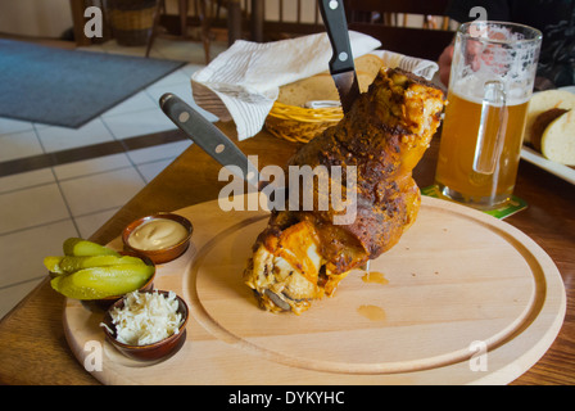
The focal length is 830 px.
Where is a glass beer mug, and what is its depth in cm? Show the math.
Location: (487, 112)
Endpoints: (471, 206), (502, 22)
Apparent size = √((502 − 471)² + (206 − 22)²) = 187 px
True size ≈ 19.5 cm
Distance = focal length × true size ÷ apparent size = 830 × 19.5 ÷ 187 = 86.6 cm
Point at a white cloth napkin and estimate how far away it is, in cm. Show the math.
Location: (274, 69)
Endpoints: (194, 95), (433, 62)
Apparent size = √((433 − 194)² + (95 − 62)²) = 241 px
True size ≈ 30.9 cm
Distance = focal length × true size ÷ apparent size = 830 × 30.9 ÷ 241 = 106.4 cm
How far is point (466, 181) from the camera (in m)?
0.91
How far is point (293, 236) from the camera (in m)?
0.75
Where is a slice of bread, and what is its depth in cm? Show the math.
Location: (327, 84)
Endpoints: (277, 100), (383, 63)
Apparent size = √((383 − 277)² + (100 − 63)²) = 112 px
True size ≈ 14.5 cm
Distance = focal length × true size ÷ apparent size = 830 × 14.5 ÷ 112 = 107.5 cm
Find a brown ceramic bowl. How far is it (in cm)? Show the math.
Location: (149, 348)
Endpoints: (105, 337), (185, 334)
Apparent size = √((185 − 105)² + (337 − 334)²) = 80 px
True size ≈ 6.7 cm
Distance = focal length × true size ÷ apparent size = 830 × 6.7 ÷ 80 = 69.5 cm
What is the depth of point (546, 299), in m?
0.78
